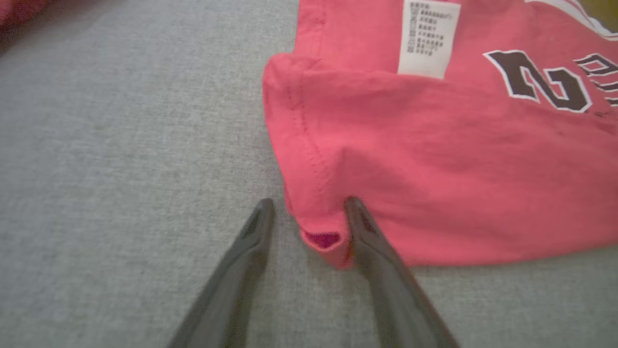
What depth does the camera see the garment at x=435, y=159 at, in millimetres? 108 millimetres
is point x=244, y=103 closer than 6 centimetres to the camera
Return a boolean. false
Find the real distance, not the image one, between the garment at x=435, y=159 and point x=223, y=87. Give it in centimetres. 11.1 centimetres
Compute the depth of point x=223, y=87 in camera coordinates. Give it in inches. 4.8 inches
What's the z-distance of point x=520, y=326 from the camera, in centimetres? 9.5 centimetres
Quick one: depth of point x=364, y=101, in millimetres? 109 millimetres
